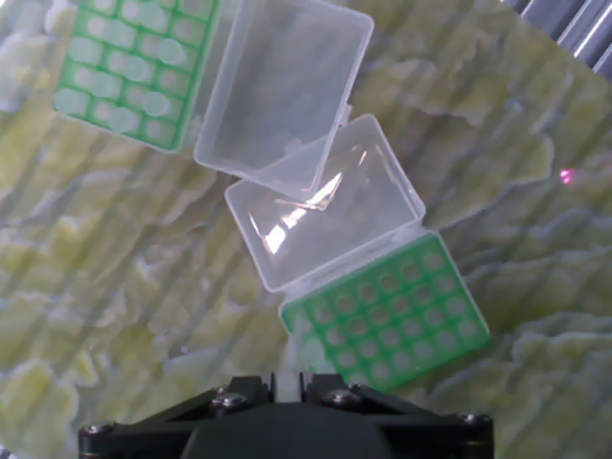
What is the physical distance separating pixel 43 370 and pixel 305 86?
0.363 m

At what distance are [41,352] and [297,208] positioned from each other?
0.919ft

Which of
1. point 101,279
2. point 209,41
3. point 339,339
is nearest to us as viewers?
point 209,41

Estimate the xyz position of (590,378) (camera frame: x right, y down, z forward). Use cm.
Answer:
(26.6, 13.9, 54.6)

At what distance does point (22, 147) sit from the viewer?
1.688 ft

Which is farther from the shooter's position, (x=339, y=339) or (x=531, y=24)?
(x=531, y=24)

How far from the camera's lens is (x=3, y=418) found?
1.830ft

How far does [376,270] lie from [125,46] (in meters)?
0.220

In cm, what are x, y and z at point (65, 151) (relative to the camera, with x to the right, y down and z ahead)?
(-21.6, -7.0, 51.5)

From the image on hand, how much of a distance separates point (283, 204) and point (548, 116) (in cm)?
24.4

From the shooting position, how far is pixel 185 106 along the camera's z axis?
37.8 centimetres

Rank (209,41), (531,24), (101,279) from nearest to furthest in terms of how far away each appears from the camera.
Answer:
(209,41) → (531,24) → (101,279)

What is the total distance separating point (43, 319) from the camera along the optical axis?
21.31 inches

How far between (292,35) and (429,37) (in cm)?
11.7

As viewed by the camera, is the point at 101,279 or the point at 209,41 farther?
the point at 101,279

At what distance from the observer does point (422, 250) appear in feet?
1.286

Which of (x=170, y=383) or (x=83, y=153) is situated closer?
(x=83, y=153)

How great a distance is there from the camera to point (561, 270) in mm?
530

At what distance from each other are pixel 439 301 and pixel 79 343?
1.136ft

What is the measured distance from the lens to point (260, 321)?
540 millimetres

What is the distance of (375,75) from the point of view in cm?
50.2

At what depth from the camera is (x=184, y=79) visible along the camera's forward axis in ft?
1.224

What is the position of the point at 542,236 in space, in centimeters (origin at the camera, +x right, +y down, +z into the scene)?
(21.3, 0.6, 52.5)
